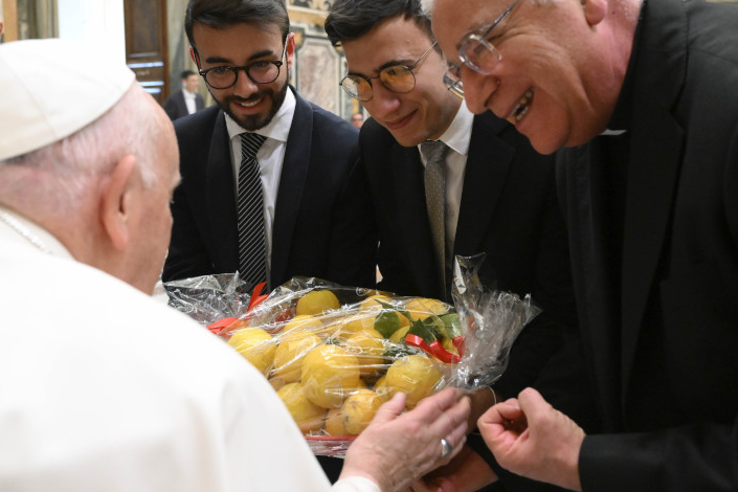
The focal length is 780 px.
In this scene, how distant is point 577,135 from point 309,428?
84 centimetres

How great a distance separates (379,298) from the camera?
6.63ft

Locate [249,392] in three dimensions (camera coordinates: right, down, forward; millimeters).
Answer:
(-168, 204, 1100)

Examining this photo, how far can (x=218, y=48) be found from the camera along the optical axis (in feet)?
8.17

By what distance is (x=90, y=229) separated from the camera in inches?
48.9

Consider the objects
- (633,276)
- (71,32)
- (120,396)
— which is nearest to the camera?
(120,396)

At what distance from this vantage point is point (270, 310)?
207 centimetres

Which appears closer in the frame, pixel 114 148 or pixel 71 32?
pixel 114 148

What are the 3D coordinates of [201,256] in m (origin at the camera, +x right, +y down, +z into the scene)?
(-0.59, 0.04, 2.72)

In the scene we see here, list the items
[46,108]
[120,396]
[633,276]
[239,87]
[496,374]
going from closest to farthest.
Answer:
[120,396] → [46,108] → [633,276] → [496,374] → [239,87]

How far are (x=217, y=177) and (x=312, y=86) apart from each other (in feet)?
29.0

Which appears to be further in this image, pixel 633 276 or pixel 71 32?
pixel 71 32

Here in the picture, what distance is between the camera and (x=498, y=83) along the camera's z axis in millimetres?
1562

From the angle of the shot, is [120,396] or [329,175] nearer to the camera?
[120,396]

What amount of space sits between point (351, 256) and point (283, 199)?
29 centimetres

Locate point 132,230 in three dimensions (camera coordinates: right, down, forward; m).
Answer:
(-0.40, -0.03, 1.30)

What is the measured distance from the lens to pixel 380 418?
165 centimetres

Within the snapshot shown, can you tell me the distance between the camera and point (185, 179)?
8.85 feet

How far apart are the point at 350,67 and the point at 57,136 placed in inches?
48.3

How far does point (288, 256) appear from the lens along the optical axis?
2535 millimetres

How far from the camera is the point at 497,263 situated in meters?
2.13

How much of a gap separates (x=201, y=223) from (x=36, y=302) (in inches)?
64.7

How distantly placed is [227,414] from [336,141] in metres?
1.65
